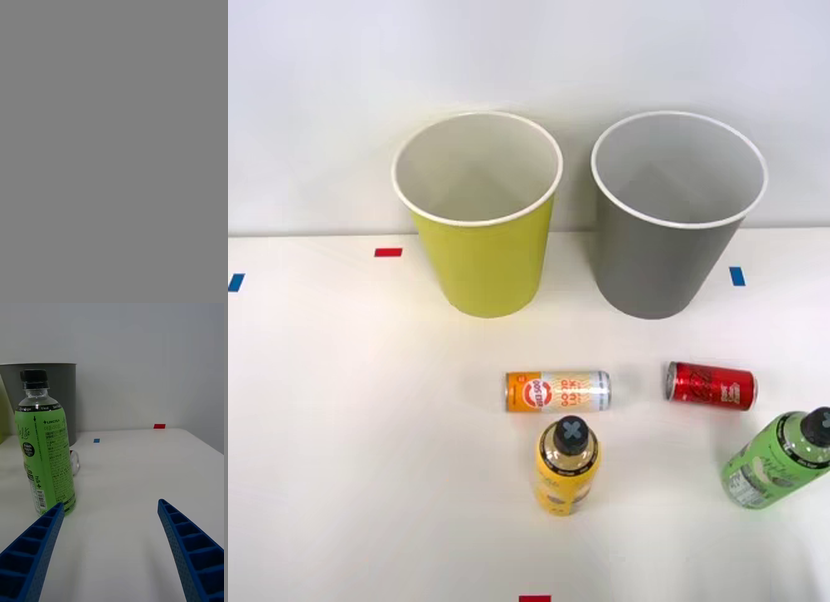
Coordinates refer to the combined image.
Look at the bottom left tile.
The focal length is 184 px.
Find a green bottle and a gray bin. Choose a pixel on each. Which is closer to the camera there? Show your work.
Green bottle: at (44, 457), depth ≈ 23.1 cm
Gray bin: at (60, 396), depth ≈ 47.0 cm
Compare the depths: 23.1 < 47.0
Answer: green bottle
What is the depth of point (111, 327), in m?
0.545
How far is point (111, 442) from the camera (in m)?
0.581
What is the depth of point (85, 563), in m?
0.212
